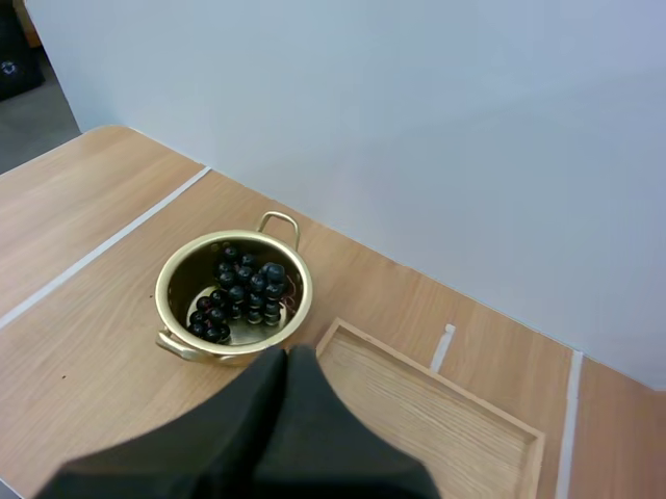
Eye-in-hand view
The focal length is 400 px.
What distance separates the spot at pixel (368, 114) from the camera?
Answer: 455 millimeters
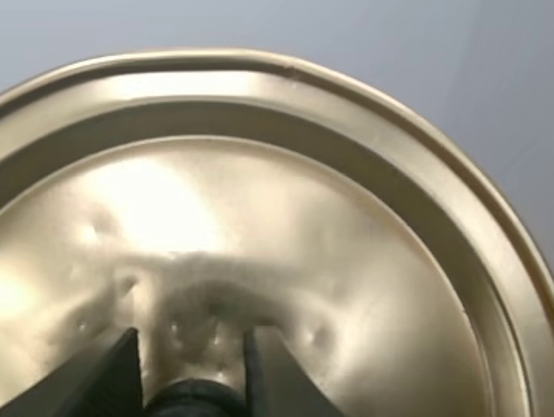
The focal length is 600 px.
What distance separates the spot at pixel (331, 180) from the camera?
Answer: 141 millimeters
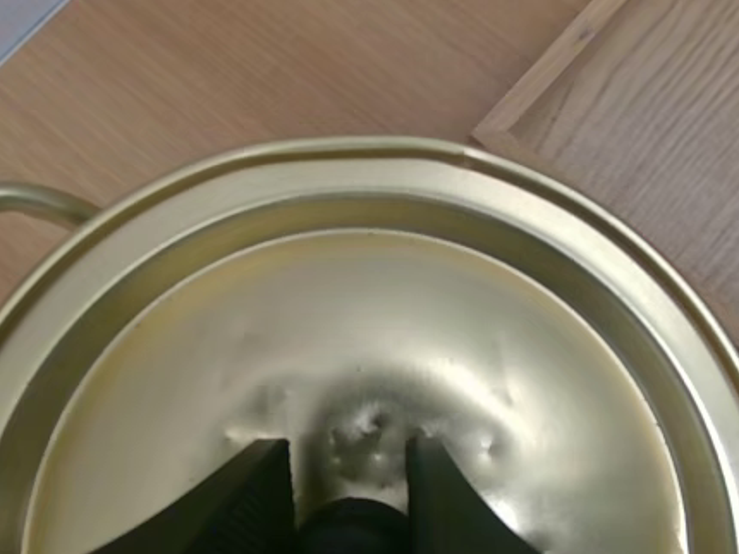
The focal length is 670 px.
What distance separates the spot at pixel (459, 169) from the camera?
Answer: 137 millimeters
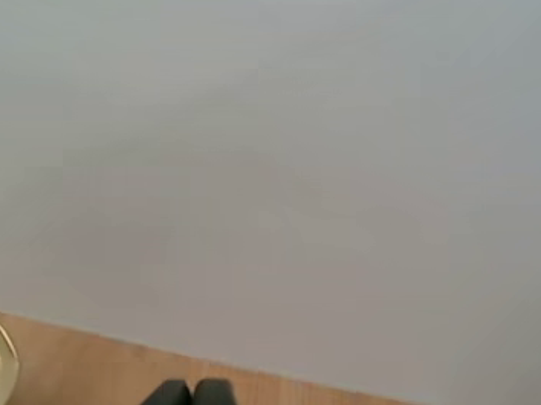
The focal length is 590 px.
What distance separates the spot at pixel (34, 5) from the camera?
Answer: 454 millimeters
